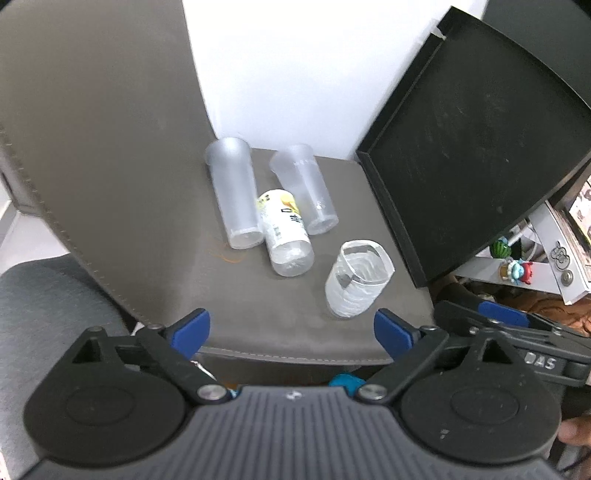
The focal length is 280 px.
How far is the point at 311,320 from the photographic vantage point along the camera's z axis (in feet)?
1.224

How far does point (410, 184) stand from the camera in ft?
1.625

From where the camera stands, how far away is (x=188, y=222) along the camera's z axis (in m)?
0.380

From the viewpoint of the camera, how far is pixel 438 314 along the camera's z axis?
167mm

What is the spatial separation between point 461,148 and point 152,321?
0.520 metres

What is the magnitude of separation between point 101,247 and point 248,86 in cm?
43.5

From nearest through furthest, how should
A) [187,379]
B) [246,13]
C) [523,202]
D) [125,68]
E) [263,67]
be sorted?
[187,379], [125,68], [523,202], [246,13], [263,67]

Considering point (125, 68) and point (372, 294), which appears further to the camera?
point (372, 294)

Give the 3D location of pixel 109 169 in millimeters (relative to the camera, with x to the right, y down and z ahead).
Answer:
(-168, -70, 207)

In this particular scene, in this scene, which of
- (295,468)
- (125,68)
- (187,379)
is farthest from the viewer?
(125,68)

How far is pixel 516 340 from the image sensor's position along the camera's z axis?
11.1 centimetres

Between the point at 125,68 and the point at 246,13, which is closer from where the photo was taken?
the point at 125,68

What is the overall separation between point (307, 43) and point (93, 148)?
41.9 cm

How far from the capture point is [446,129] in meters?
0.401

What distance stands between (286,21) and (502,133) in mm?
406

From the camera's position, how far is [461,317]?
0.149 meters

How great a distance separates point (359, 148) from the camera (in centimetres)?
60.1

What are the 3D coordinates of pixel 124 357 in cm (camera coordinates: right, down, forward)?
(-6.0, 4.0, 7.9)

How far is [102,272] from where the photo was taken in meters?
0.200

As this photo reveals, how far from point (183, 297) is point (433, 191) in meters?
0.444

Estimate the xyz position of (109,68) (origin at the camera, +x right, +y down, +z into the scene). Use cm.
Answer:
(-17.2, -16.7, 17.6)

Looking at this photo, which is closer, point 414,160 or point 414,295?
point 414,295

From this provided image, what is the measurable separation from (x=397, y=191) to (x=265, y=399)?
21.37 inches
